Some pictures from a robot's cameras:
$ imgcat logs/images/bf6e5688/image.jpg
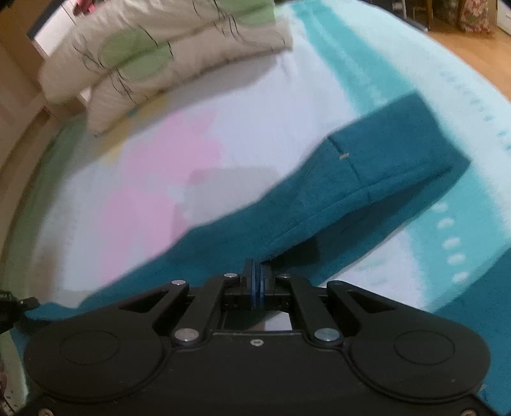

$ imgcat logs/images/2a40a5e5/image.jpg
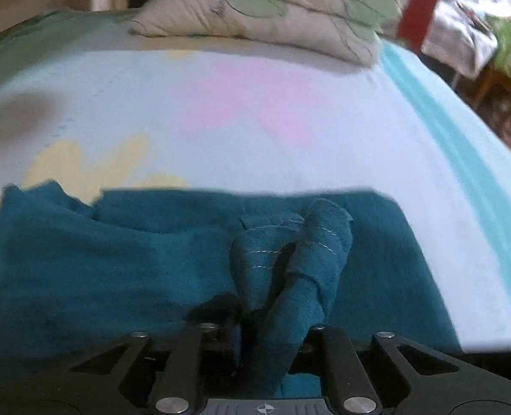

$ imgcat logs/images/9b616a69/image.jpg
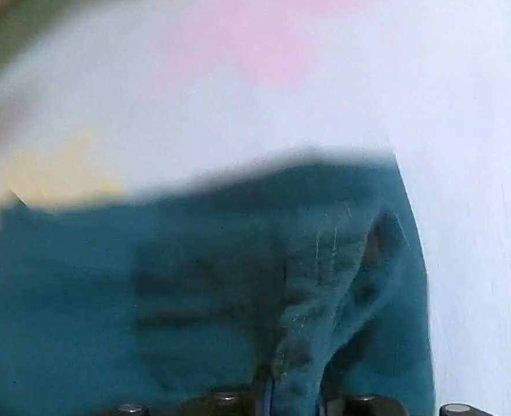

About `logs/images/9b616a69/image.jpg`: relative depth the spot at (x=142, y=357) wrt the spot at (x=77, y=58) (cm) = -33.4
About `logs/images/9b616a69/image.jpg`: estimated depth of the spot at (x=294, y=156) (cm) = 27.4
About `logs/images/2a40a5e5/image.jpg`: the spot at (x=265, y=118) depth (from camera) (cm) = 38.6
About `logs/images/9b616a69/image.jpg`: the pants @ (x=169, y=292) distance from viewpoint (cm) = 21.2
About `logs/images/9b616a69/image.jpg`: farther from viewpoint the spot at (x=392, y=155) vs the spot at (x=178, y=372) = spot at (x=392, y=155)
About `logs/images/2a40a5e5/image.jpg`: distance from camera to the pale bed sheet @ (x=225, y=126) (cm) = 36.3
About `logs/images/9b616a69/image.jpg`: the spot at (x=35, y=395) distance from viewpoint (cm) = 20.2
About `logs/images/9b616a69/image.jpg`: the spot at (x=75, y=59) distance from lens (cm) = 53.1
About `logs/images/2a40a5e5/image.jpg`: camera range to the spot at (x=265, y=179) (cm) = 30.0
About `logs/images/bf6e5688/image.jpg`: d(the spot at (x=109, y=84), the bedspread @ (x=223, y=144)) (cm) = 32.2
